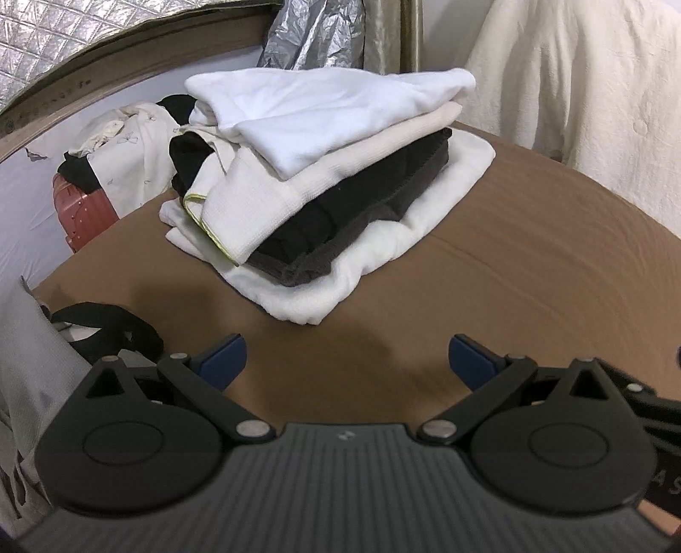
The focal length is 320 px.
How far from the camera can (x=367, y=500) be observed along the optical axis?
4.5 cm

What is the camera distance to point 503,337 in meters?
0.284

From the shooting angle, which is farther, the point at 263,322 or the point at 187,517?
the point at 263,322

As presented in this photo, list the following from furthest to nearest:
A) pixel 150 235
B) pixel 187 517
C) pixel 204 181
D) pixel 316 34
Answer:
pixel 316 34
pixel 150 235
pixel 204 181
pixel 187 517

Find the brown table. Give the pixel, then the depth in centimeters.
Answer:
[532,272], 33.2 centimeters

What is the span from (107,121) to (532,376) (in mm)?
748

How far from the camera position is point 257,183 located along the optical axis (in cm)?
25.7

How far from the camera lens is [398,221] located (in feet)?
1.191

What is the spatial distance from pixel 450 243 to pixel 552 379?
0.980ft

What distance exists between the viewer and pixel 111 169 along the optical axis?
43.8 centimetres

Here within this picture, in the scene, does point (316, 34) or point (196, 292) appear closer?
point (196, 292)

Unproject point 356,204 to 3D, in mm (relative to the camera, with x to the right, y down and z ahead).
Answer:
(12, -76, 305)

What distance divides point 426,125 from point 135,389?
0.364 m

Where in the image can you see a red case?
(81, 209)

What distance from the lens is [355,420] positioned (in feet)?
0.795

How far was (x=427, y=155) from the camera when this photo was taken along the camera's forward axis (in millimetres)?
354

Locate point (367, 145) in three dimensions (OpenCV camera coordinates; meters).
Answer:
(0.022, -0.132, 0.288)

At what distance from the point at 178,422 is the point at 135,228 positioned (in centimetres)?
48.6

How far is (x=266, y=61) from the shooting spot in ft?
2.637
